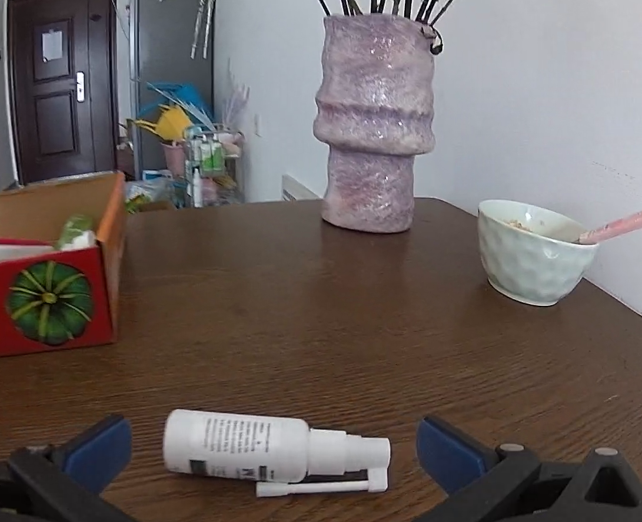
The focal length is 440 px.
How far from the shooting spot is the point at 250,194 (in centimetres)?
195.1

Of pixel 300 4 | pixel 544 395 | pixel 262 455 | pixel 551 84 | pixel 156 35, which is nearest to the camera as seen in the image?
pixel 262 455

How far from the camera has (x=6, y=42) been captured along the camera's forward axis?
3208 millimetres

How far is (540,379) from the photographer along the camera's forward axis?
25.8 cm

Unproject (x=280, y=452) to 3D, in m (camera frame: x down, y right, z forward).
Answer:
(0.077, -0.015, 0.165)

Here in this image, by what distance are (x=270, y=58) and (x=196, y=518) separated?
5.341 feet

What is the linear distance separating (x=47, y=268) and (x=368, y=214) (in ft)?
1.114

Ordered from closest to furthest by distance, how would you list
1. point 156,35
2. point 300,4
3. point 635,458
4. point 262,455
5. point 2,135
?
point 262,455, point 635,458, point 300,4, point 156,35, point 2,135

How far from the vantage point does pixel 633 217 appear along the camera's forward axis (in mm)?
298

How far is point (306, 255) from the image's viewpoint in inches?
16.52

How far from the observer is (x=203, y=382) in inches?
9.29

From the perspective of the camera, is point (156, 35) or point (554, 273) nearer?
point (554, 273)

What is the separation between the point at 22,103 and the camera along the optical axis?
11.634ft

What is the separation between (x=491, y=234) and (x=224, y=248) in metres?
0.250

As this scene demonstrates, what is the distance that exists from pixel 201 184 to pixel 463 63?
4.978 ft

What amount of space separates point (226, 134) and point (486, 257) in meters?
1.725

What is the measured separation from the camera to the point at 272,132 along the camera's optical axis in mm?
1582

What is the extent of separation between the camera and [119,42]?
147.07 inches

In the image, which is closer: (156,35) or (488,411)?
(488,411)

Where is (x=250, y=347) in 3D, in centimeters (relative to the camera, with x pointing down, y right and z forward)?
(5.5, -4.4, 27.3)

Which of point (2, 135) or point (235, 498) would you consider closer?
point (235, 498)

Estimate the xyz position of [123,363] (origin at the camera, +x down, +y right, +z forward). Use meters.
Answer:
(0.061, -0.121, 0.244)

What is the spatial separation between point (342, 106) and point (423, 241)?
171 millimetres
